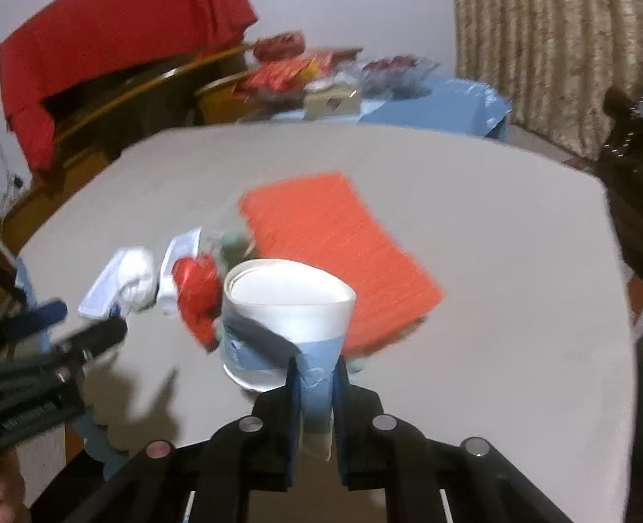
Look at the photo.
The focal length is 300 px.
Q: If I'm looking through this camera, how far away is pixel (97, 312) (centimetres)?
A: Approximately 26 centimetres.
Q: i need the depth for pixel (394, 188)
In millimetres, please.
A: Approximately 368 millimetres.
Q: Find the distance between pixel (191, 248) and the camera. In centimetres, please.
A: Pixel (191, 248) sits about 35 centimetres away.
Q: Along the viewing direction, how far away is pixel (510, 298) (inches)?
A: Looks like 9 inches.
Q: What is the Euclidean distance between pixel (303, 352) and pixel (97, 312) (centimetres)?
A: About 28 centimetres.
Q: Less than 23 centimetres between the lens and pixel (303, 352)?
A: yes
